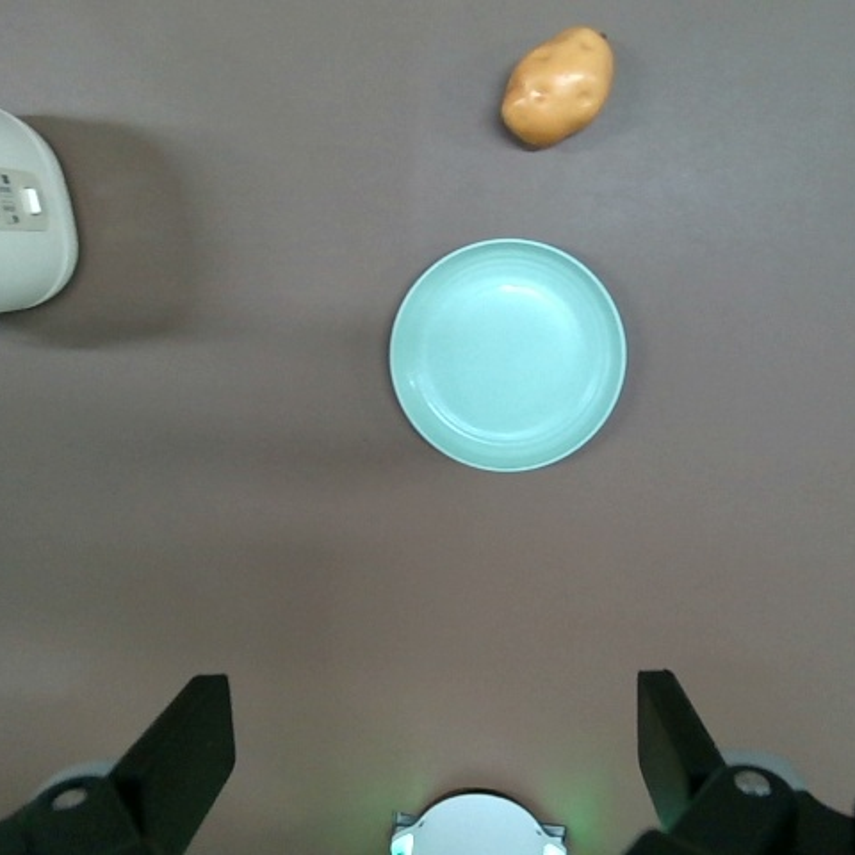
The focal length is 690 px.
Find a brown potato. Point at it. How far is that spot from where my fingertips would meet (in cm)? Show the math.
Where the fingertips would meet: pixel (442, 664), depth ≈ 15.5 cm
Brown potato: pixel (556, 84), depth ≈ 50.1 cm
Forward = object depth − fingertip depth = 50.1 − 15.5 = 34.6 cm
Right of the fingertips ≈ 6.2 cm
Down from the fingertips ≈ -30.6 cm
Distance = √(forward² + right² + down²) = √(34.6² + 6.2² + (-30.6)²) = 46.6 cm
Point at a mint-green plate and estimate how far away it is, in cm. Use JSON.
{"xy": [508, 353], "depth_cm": 59.0}
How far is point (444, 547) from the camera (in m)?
0.65
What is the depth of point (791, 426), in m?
0.61
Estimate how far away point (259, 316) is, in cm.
59.7
